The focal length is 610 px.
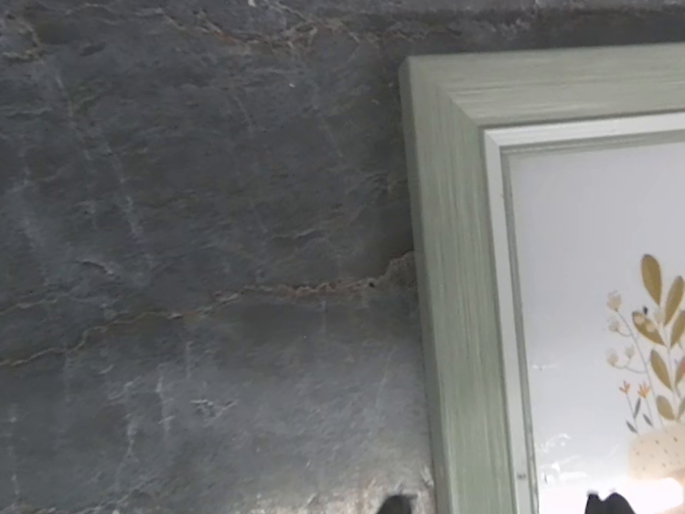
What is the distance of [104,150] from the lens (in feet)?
0.534

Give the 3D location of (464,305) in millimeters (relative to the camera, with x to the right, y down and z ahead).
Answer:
(32, 11, 157)

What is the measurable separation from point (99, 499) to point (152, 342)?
0.120 feet

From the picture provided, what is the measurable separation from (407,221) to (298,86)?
0.141 feet

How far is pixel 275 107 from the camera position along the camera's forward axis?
161 millimetres

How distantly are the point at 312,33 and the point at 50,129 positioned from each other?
63 mm

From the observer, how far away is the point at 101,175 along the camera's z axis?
0.164 m

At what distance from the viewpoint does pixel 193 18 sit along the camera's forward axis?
0.159 metres

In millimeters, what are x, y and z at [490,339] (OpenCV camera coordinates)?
(39, 20, 159)

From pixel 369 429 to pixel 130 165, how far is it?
0.086 meters

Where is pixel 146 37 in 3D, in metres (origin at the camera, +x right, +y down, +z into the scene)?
(-0.045, -0.050, 0.159)

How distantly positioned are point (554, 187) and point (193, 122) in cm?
9.2

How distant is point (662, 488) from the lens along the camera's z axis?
0.168m

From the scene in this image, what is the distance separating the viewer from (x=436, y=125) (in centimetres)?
14.8

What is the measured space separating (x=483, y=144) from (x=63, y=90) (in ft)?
0.325

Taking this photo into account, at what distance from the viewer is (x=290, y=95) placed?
161 millimetres

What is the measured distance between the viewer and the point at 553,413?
0.165 m

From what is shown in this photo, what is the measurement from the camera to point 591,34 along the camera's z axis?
0.158 metres
